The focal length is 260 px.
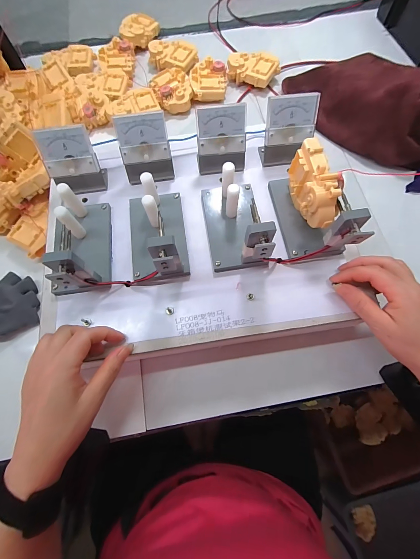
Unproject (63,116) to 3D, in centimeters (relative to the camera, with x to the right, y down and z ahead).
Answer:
(-25.0, -28.0, 45.1)

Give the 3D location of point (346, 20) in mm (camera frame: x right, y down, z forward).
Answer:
(315, -602, 611)

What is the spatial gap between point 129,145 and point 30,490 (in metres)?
0.37

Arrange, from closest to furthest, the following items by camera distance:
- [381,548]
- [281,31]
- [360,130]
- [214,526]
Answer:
1. [214,526]
2. [360,130]
3. [281,31]
4. [381,548]

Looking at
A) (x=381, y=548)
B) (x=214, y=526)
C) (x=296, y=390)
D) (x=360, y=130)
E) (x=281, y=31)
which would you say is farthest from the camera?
(x=381, y=548)

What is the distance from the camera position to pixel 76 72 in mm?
523

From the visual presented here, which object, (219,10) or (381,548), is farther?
(381,548)

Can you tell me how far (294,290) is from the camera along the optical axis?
0.32 metres

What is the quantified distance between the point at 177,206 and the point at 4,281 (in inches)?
10.55

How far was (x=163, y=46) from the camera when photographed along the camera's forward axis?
0.54 m

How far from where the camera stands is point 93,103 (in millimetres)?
474

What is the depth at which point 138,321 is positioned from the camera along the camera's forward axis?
309mm

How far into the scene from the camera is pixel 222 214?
34.4 centimetres

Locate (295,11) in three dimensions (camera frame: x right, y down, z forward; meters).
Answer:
(0.213, -0.666, 0.653)

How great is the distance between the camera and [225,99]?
20.97 inches

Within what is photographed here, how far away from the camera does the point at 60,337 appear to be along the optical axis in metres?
0.27

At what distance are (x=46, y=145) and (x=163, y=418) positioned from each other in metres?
0.37

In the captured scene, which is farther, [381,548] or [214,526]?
[381,548]

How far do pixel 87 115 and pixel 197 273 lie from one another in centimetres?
38.1

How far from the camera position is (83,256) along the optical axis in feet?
1.06

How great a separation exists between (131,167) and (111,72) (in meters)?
0.31

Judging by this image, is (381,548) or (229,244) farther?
(381,548)

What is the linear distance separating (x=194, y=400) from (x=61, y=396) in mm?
172
